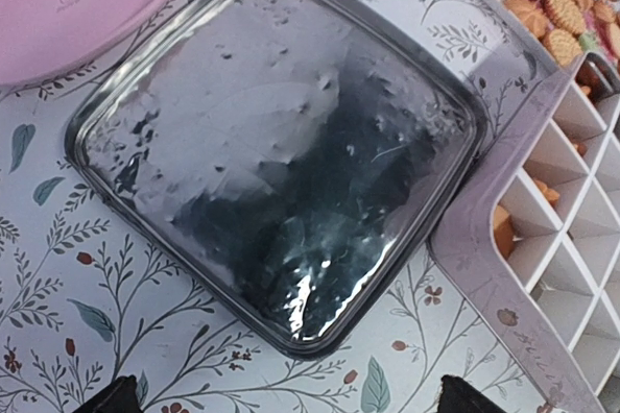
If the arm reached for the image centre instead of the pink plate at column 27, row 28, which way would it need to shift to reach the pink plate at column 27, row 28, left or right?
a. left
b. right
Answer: a
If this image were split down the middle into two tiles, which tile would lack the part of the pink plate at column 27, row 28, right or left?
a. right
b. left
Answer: a
